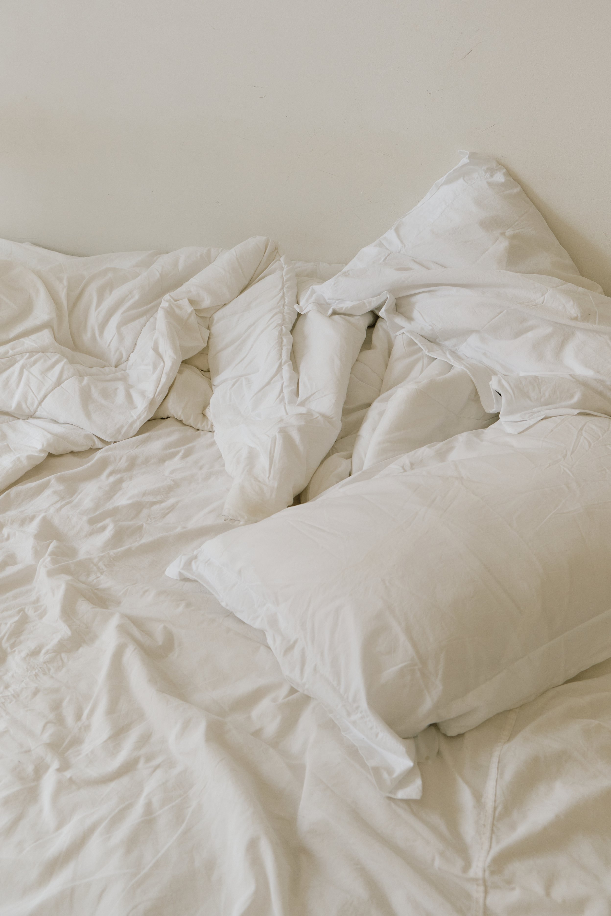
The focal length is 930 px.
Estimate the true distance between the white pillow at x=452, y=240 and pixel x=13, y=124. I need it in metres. Approximately 1.03 metres.
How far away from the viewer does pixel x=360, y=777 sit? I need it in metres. Approximately 1.09 metres.
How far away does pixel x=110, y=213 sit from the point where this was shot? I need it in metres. 2.08 metres.
